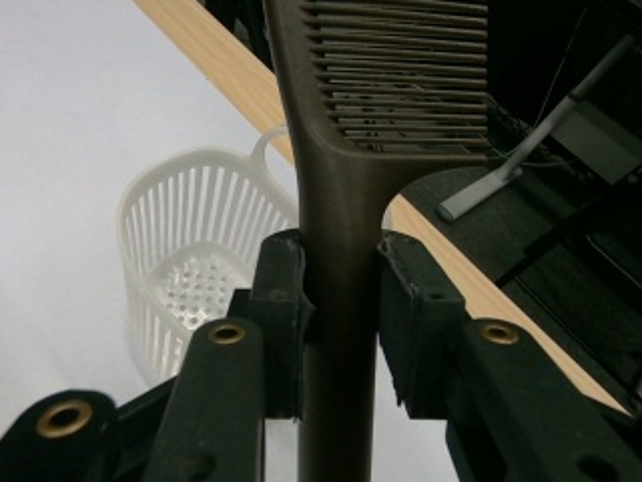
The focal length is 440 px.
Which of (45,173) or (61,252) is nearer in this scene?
(61,252)

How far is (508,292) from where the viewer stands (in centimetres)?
131.2

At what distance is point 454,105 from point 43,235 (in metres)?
0.28

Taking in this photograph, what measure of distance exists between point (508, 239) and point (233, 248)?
136.0cm

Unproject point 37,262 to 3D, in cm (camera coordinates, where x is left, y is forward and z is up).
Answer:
(17.7, 26.4, -1.3)

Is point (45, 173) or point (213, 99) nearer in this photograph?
point (45, 173)

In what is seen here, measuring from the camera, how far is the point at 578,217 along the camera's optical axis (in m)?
0.98

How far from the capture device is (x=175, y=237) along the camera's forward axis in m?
0.27

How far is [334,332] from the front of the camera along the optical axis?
0.09 meters

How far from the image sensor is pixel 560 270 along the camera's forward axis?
144.5 centimetres

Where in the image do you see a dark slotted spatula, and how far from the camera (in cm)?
(380, 91), 7.9 cm

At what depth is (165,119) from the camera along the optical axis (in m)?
0.37

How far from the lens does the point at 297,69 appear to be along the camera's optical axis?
0.08m

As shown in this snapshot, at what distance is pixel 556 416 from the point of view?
53 mm

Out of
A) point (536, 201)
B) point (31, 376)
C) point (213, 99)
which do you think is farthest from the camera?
point (536, 201)

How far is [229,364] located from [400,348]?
32 mm

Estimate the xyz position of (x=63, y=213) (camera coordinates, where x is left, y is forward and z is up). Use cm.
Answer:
(17.6, 28.9, 1.8)

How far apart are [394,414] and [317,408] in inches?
8.33
